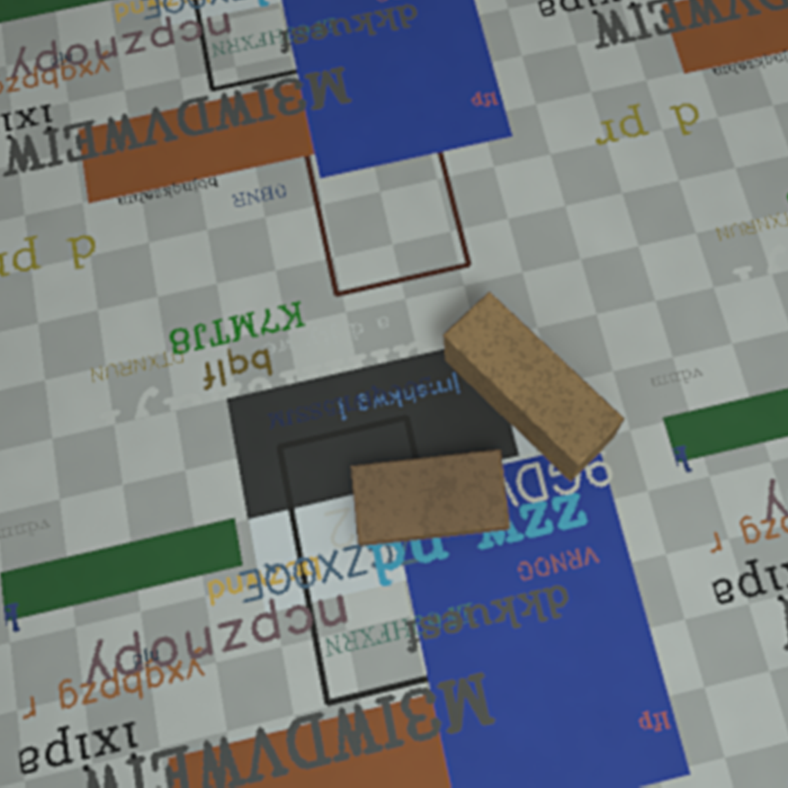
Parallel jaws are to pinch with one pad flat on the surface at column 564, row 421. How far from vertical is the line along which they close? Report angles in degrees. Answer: 0 deg.
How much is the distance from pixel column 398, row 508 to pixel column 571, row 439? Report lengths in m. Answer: 0.081 metres.
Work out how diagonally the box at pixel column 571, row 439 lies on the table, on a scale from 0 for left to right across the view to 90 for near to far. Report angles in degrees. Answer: 46 deg.
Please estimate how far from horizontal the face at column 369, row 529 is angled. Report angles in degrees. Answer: 1 deg.
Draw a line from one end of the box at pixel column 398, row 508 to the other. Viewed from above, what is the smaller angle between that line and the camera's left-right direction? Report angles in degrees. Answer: 5 deg.
